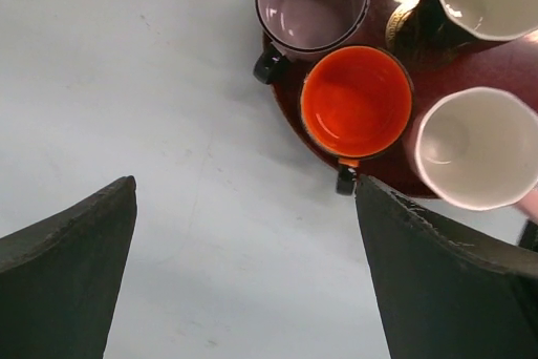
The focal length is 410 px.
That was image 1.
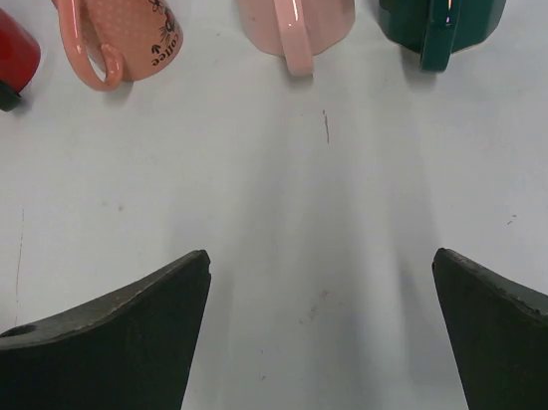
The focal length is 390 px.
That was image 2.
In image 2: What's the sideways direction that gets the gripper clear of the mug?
right

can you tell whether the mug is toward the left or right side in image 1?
right

